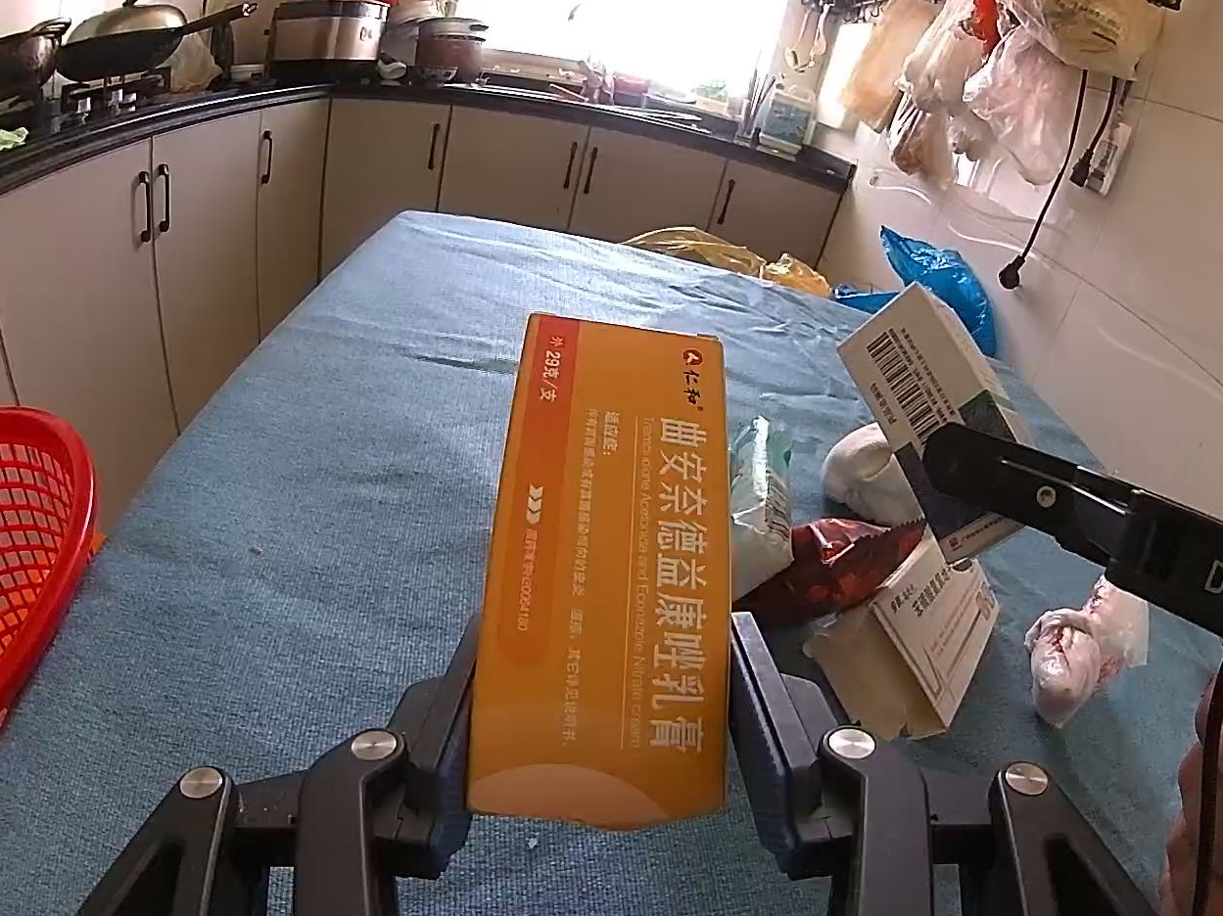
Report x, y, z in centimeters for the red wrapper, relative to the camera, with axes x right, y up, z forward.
[6.6, -2.8, 16.8]
